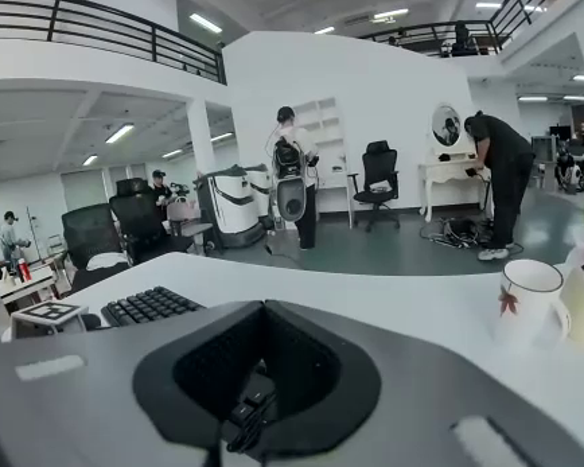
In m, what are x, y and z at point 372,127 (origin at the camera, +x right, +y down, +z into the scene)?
(1.187, -1.476, 2.600)

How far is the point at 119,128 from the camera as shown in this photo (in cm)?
255.4

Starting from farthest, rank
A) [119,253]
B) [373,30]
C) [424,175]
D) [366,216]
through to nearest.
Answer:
1. [373,30]
2. [366,216]
3. [424,175]
4. [119,253]

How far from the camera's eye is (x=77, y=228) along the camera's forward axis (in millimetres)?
1237

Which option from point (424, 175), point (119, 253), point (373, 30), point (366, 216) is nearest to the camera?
point (119, 253)

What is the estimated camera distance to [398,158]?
264.2 cm

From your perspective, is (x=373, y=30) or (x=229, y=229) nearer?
(x=229, y=229)

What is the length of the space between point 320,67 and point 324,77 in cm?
17.1

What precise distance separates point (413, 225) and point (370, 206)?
752mm

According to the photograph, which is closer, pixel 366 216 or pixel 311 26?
pixel 366 216

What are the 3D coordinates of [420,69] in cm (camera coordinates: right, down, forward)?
(189.1, -217.3, 207.3)

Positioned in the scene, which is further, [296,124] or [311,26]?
[311,26]

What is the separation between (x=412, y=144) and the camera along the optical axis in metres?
2.516

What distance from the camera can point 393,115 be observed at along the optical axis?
2446mm

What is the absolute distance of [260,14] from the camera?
374.2 centimetres

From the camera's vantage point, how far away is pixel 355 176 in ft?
9.530

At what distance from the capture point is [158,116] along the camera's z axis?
10.018ft

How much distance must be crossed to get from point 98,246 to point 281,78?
339.7 centimetres

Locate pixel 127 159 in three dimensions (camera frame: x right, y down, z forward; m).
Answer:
(-4.865, -2.076, 4.563)

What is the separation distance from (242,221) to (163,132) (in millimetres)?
3531

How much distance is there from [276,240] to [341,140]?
1738 mm

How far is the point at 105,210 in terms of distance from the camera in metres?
1.397

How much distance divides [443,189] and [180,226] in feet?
11.240
